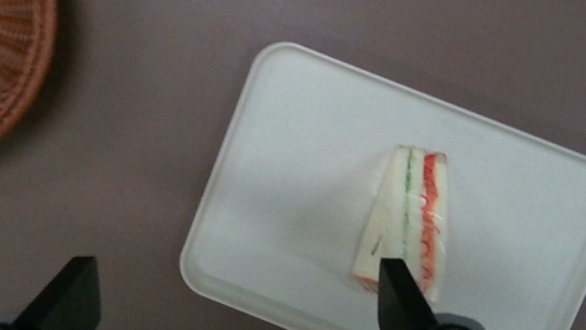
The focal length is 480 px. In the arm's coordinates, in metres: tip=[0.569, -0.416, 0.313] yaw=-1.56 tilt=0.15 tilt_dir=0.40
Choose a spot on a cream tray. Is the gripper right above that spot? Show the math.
Cream tray: pixel (289, 140)
Going straight down, the gripper lands at: (282, 154)
Gap right in the image: about 0.006 m
Gap up in the image: about 0.013 m
Image right, in the arm's axes = (cos(yaw), sin(yaw)) = (cos(-1.56), sin(-1.56)) = (0.011, -1.000)
Image up, in the arm's axes = (-sin(yaw), cos(yaw)) = (1.000, 0.011)
Move = gap right * image right + gap up * image up = 0.006 * (0.011, -1.000) + 0.013 * (1.000, 0.011) = (0.013, -0.006) m
Goal = tip + move = (0.569, -0.416) + (0.013, -0.006) = (0.582, -0.422) m
Distance to move = sqrt(0.013^2 + (-0.006)^2) = 0.014 m
Lined up (within 0.02 m)? 0.014 < 0.02, so yes
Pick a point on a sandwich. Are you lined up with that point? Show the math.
Sandwich: pixel (414, 221)
Going straight down, the gripper lands at: (282, 154)
Gap right in the image: about 0.126 m
Gap up in the image: about -0.065 m
Image right, in the arm's axes = (cos(yaw), sin(yaw)) = (cos(-1.56), sin(-1.56)) = (0.011, -1.000)
Image up, in the arm's axes = (-sin(yaw), cos(yaw)) = (1.000, 0.011)
Move = gap right * image right + gap up * image up = 0.126 * (0.011, -1.000) + (-0.065) * (1.000, 0.011) = (-0.064, -0.127) m
Goal = tip + move = (0.569, -0.416) + (-0.064, -0.127) = (0.505, -0.543) m
Distance to move = sqrt((-0.064)^2 + (-0.127)^2) = 0.142 m
Lined up (within 0.02 m)? 0.142 >= 0.02, so no
